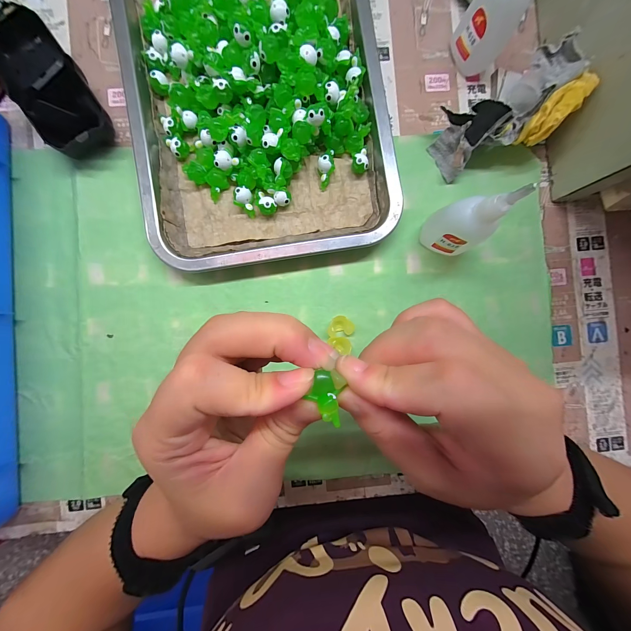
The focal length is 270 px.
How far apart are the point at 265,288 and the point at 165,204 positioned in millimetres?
107

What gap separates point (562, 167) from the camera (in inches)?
9.56

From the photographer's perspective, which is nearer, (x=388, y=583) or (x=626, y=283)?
(x=388, y=583)

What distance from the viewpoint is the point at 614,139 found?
0.20 metres

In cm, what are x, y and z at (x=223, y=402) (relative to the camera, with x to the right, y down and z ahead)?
(-3.0, 2.8, 8.7)

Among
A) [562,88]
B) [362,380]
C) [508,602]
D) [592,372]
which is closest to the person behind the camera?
[362,380]

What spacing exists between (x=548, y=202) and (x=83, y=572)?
47.4cm

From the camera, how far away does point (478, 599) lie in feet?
0.46

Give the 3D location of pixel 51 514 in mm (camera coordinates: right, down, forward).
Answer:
(-226, 171, 230)

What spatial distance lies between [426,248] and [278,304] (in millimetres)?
145

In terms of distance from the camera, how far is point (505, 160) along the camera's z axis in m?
0.25

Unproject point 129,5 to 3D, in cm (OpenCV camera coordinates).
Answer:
(-15.4, -25.7, 22.3)

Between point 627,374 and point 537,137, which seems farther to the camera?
point 627,374

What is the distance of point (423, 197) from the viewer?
0.816 feet

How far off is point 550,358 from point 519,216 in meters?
0.14

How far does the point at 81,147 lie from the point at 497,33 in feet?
1.14

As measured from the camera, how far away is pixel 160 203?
0.22 m

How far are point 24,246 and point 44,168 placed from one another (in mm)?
70

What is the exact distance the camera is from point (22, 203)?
231 mm

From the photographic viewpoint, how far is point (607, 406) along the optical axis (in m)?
0.25

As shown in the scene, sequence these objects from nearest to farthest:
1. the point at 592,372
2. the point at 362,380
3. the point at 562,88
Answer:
1. the point at 362,380
2. the point at 562,88
3. the point at 592,372

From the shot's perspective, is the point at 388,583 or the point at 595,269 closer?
the point at 388,583

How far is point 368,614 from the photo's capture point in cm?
13.9
